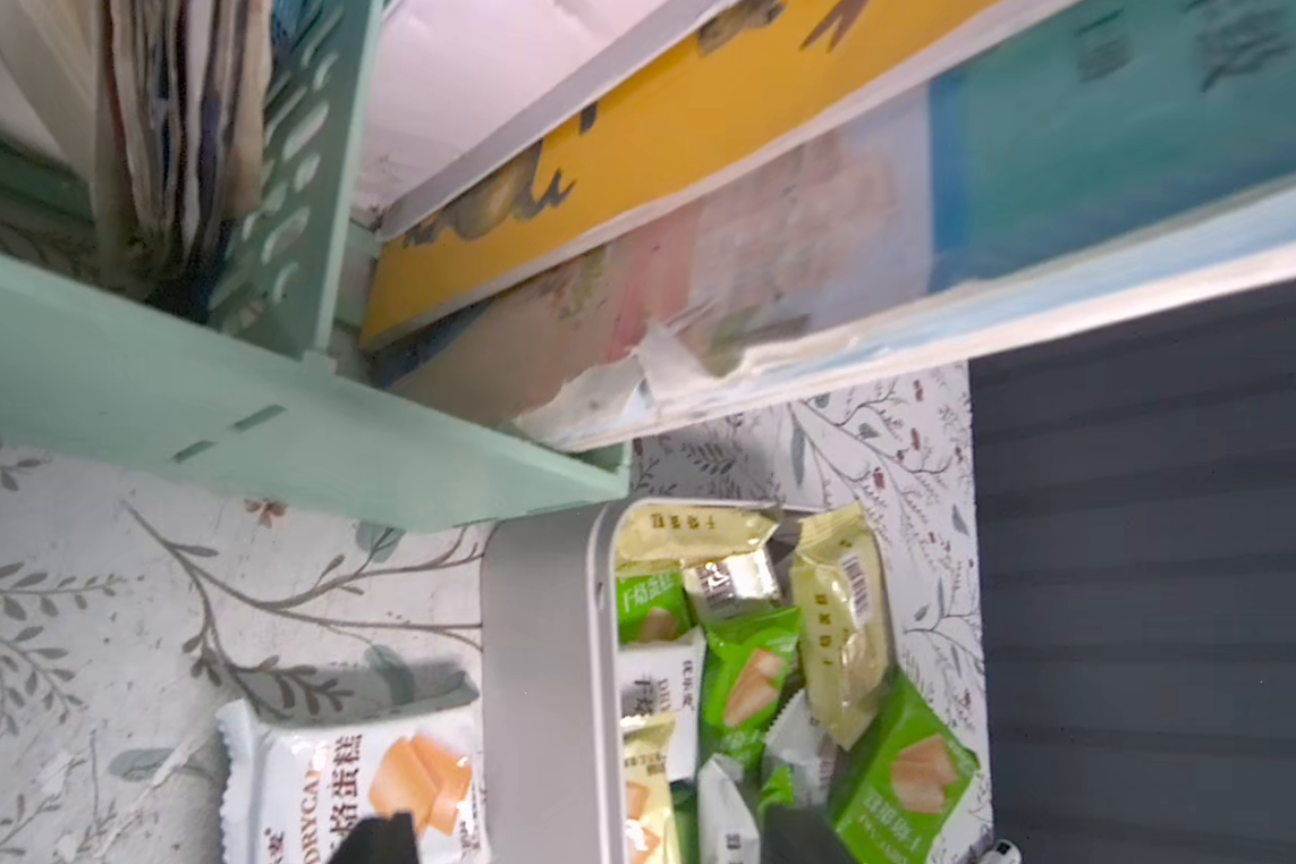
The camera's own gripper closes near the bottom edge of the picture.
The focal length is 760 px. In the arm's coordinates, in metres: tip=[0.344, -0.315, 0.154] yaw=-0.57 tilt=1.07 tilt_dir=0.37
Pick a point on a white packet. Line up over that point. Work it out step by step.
White packet: at (311, 779)
Spot straight below the gripper: (163, 771)
Offset right in the picture ≈ 0.029 m
Offset up in the picture ≈ -0.003 m
Picture right, in the arm's axes = (cos(yaw), sin(yaw)) = (cos(-0.57), sin(-0.57)) = (0.842, -0.540)
Picture up, in the arm's axes = (-sin(yaw), cos(yaw)) = (0.540, 0.842)
Move = offset right * picture right + offset up * picture up = 0.029 * (0.842, -0.540) + (-0.003) * (0.540, 0.842) = (0.023, -0.018) m
Target = tip + move = (0.344, -0.315) + (0.023, -0.018) = (0.367, -0.333) m
Distance to move = sqrt(0.023^2 + (-0.018)^2) = 0.029 m
Lined up to begin with (within 0.02 m)? 0.029 >= 0.02, so no
